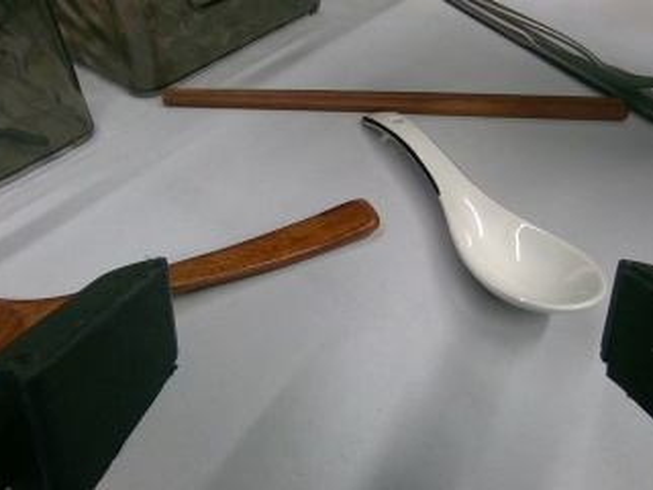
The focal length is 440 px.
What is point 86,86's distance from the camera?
216mm

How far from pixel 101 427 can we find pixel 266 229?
4.18 inches

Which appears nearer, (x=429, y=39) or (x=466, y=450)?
(x=466, y=450)

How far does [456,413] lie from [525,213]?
0.10 m

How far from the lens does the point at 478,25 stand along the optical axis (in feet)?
0.99

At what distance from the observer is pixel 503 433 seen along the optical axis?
0.415 feet

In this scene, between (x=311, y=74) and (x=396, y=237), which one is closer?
(x=396, y=237)

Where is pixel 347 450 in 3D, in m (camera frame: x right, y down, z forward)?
(0.006, 0.056, 0.121)

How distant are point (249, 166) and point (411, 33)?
6.55 inches

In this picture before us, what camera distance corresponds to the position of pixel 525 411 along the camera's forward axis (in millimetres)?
131

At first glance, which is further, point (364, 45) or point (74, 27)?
point (364, 45)

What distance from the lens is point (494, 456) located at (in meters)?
0.12

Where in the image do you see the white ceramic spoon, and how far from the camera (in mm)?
(498, 229), 163 mm

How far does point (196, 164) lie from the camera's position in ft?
0.62

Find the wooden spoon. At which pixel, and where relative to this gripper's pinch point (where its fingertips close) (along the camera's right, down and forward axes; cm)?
(254,250), offset (-4.1, -0.5, 4.3)

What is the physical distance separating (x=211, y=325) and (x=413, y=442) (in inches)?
2.77

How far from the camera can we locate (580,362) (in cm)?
14.3

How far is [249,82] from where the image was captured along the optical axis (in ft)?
0.76

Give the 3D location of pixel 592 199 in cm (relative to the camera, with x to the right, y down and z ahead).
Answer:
(12.2, -2.1, 19.6)
